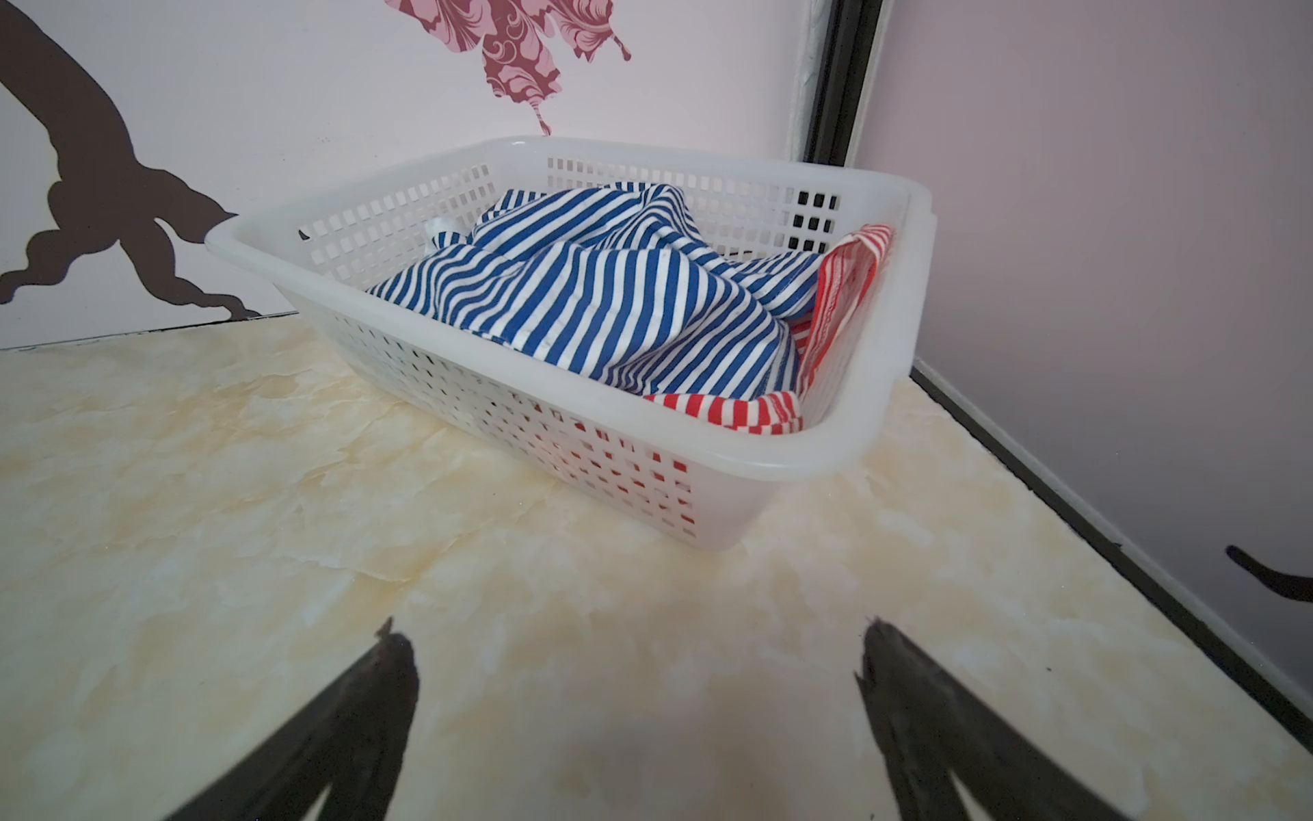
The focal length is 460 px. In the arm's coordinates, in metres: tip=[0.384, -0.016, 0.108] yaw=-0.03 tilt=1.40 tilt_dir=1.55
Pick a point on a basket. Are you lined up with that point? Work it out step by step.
Basket: at (839, 447)
Spot straight below the gripper: (647, 805)
Error right in the picture: about 0.055 m
Error up in the picture: about 0.044 m
Picture right, in the arm's axes = (cos(yaw), sin(yaw)) = (cos(-0.03), sin(-0.03)) = (1.000, -0.030)
Picture up, in the arm's axes = (-sin(yaw), cos(yaw)) = (0.030, 1.000)
Move = error right * picture right + error up * picture up = 0.055 * (1.000, -0.030) + 0.044 * (0.030, 1.000) = (0.056, 0.042) m
Goal = tip + move = (0.384, -0.016) + (0.056, 0.042) = (0.440, 0.026) m
Distance to move = sqrt(0.056^2 + 0.042^2) = 0.070 m
Lined up (within 0.02 m)? 0.070 >= 0.02, so no
